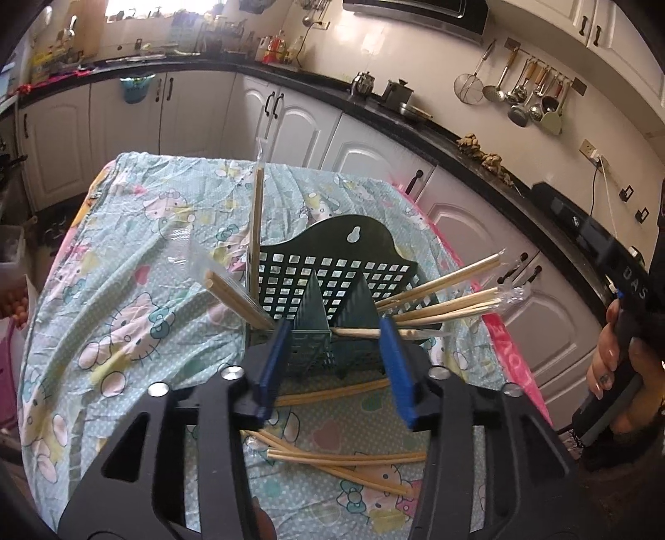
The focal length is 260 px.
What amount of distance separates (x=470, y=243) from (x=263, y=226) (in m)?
0.577

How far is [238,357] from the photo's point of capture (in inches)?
9.64

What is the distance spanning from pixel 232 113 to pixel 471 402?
1.572m

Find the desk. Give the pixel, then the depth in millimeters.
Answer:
[137,258], 263 millimeters

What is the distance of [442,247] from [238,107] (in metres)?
1.271

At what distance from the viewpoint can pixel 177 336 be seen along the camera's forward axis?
230mm

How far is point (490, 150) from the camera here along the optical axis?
93.7 centimetres

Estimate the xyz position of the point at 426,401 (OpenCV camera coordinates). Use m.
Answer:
(0.029, 0.043, 0.068)

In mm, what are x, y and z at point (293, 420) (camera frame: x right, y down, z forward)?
(-38, 152, 217)

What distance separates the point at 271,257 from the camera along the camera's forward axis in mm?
211

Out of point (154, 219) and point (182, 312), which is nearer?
point (182, 312)

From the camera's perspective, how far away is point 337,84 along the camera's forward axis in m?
1.035

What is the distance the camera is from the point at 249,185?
18.50 inches

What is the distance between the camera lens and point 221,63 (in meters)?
0.948

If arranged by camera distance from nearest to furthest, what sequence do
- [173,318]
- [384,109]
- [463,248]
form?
1. [173,318]
2. [463,248]
3. [384,109]

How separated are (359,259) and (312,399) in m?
0.151

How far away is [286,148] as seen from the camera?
103.6 cm

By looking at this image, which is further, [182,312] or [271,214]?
[271,214]
